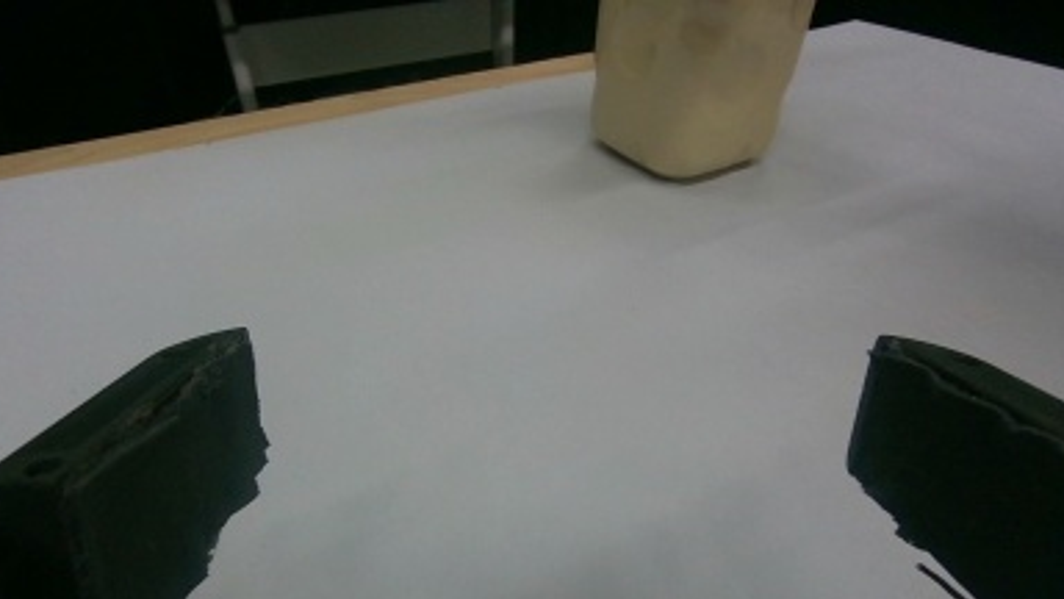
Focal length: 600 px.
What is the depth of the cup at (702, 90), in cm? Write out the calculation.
Physical span ~ 9.7 cm
Edges: (594, 90), (785, 90)
Span in pixels = 785 - 594 = 191 px
Depth = focal length * physical span / span in pixels = 600 * 9.7 / 191 = 30.5 cm
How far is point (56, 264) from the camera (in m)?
0.26
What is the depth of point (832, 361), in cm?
21.4
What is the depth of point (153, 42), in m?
1.35
